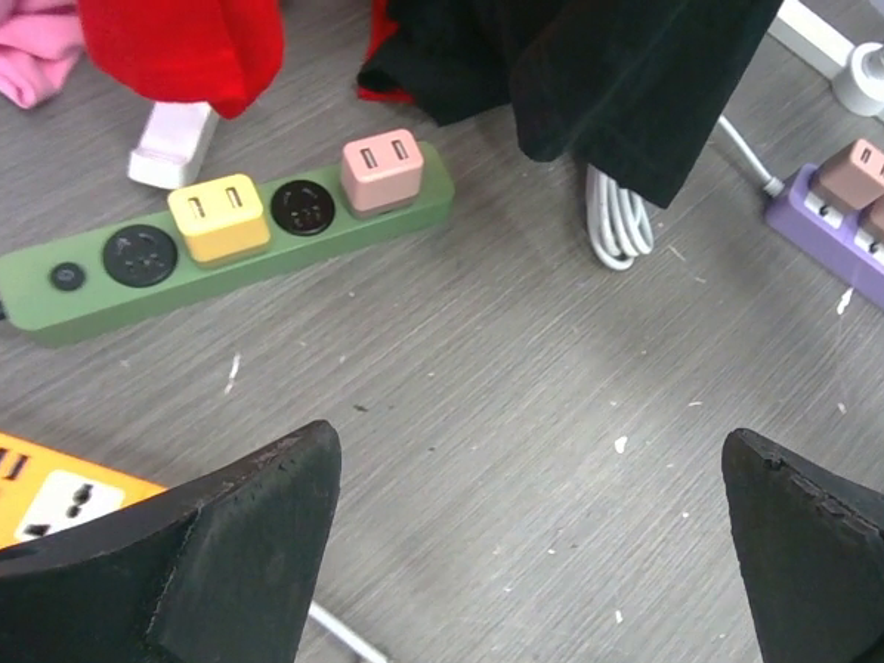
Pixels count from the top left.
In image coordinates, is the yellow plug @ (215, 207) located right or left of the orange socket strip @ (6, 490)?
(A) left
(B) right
B
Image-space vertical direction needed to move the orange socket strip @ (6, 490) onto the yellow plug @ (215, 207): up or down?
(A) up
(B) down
A
